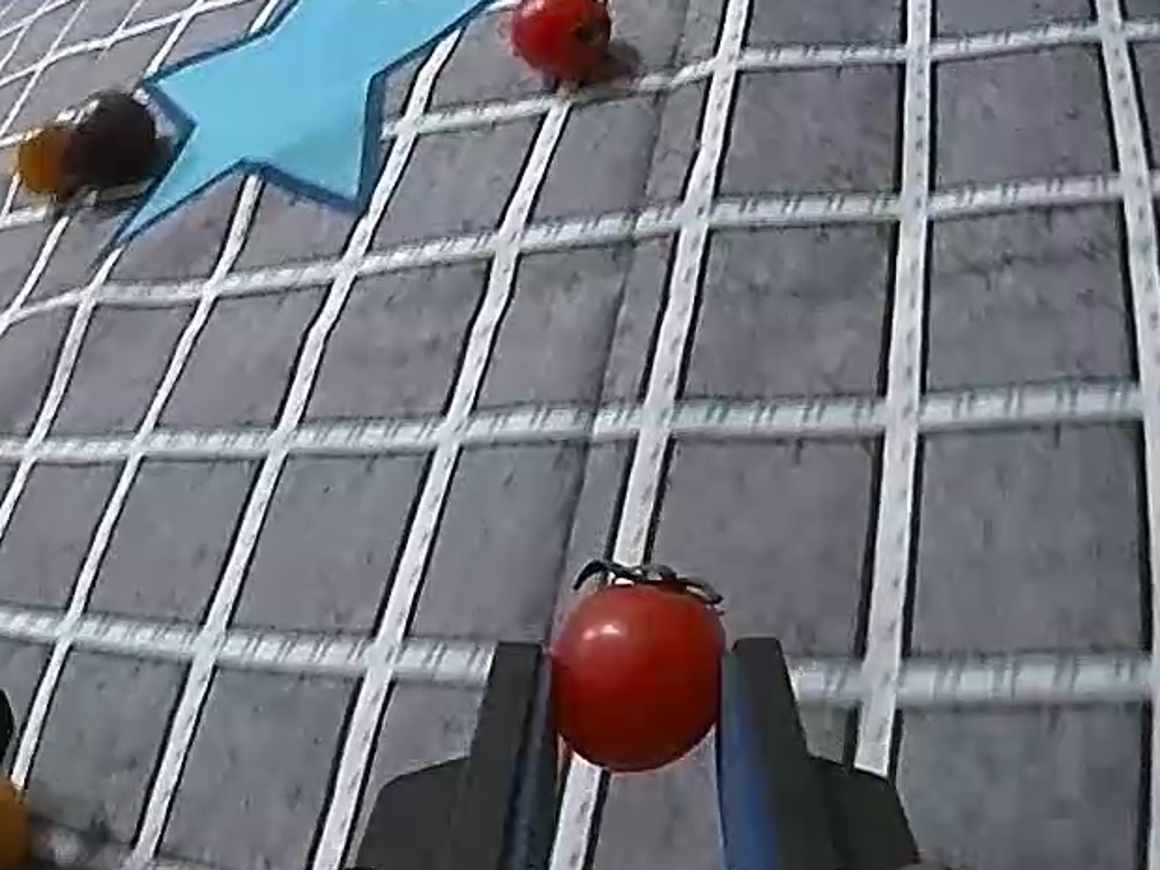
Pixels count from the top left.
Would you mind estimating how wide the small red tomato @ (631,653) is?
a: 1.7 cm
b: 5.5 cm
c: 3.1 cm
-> a
